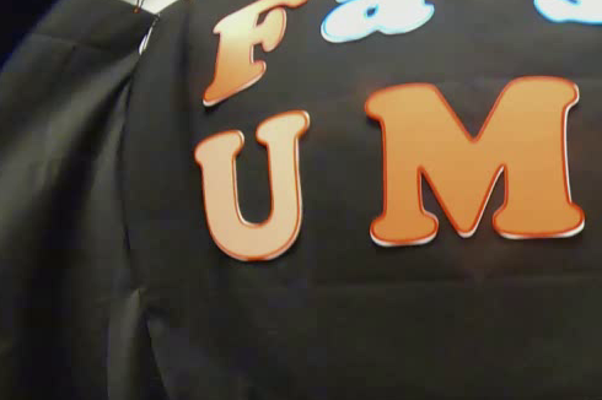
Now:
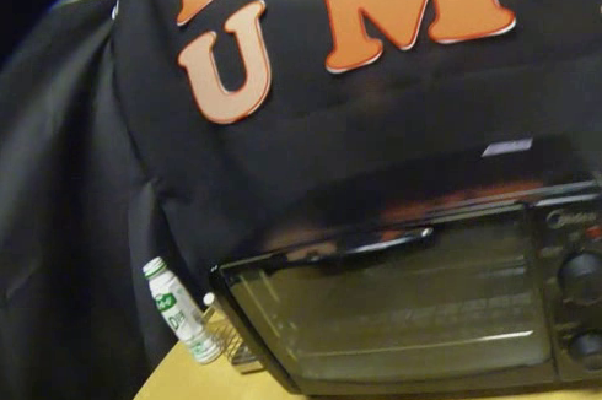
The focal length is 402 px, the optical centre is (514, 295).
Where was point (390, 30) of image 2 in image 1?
[450, 206]
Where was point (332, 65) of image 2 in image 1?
[377, 234]
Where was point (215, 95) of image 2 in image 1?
[230, 220]
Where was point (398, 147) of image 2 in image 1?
[435, 341]
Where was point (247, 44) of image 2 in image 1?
[279, 168]
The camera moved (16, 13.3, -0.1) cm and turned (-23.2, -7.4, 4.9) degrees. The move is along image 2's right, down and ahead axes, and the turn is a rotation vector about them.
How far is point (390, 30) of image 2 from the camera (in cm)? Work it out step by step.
Same point in image 1: (450, 206)
Lens distortion: too large to triangulate
Depth by eye ≈ 51.2 cm
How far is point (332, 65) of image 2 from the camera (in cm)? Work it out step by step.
Same point in image 1: (377, 234)
Lens distortion: too large to triangulate
Depth by eye ≈ 55.2 cm
